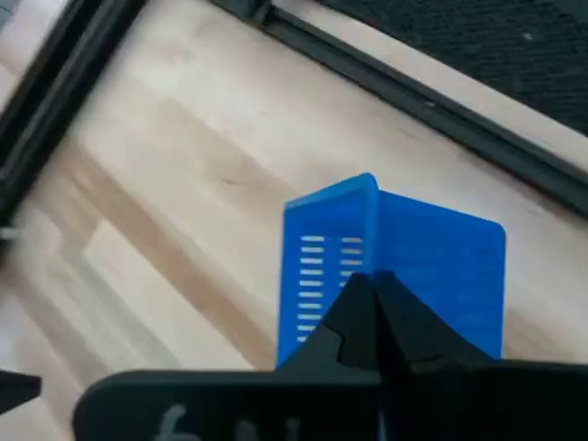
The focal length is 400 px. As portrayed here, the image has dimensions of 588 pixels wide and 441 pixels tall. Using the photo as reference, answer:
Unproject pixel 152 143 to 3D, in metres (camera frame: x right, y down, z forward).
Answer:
(-0.134, -0.073, 0.390)

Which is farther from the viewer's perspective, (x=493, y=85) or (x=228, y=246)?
(x=228, y=246)

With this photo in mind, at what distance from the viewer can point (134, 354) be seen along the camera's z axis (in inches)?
14.25

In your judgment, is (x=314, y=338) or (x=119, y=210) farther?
(x=119, y=210)

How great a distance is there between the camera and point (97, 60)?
1.373 feet

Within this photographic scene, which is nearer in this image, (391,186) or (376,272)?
(376,272)

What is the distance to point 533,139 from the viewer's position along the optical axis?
0.243 m

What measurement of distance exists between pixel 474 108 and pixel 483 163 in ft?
0.125

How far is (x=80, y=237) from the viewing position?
40.9 centimetres

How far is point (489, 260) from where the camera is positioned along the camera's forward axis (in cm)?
15.3

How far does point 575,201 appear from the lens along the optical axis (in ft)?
0.761

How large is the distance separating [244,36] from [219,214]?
0.538ft

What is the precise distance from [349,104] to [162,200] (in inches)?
7.50

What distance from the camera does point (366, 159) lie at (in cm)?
30.1

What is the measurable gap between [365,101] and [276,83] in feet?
0.272

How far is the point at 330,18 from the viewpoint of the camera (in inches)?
12.74

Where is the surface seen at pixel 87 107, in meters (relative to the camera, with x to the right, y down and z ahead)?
(-0.214, -0.118, 0.431)
